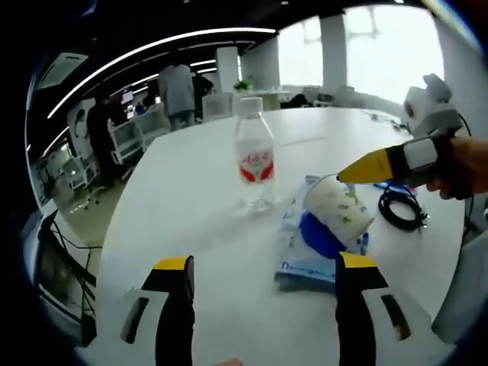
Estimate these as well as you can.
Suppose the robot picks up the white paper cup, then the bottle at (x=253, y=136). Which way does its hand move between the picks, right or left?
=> Left
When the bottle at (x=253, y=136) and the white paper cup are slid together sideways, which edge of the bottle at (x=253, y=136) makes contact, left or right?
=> Right
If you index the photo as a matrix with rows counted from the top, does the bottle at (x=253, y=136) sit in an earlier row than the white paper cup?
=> Yes
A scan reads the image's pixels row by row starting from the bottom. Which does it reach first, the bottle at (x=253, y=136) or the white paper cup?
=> The white paper cup
